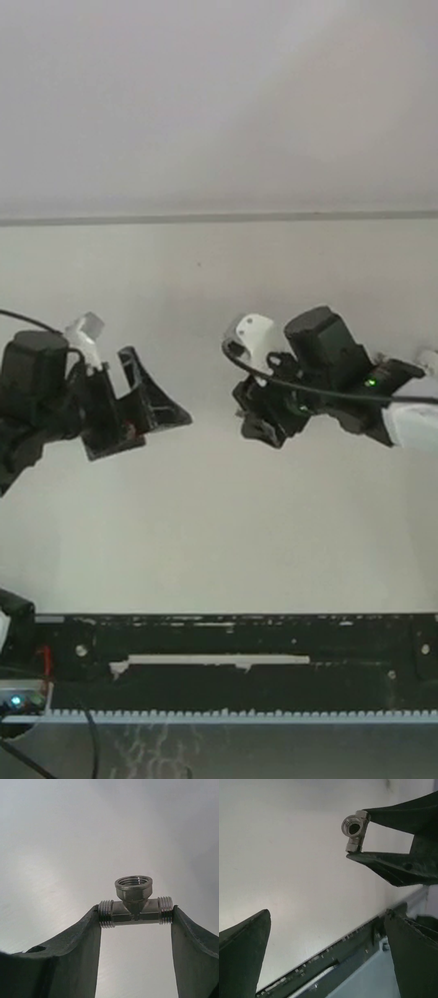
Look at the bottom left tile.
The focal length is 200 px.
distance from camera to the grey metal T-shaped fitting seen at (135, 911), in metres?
roughly 0.133m
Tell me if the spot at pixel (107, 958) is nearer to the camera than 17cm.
no
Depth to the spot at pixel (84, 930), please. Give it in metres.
roughly 0.100m
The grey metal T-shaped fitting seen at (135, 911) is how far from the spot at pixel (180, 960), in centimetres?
roughly 4.3cm
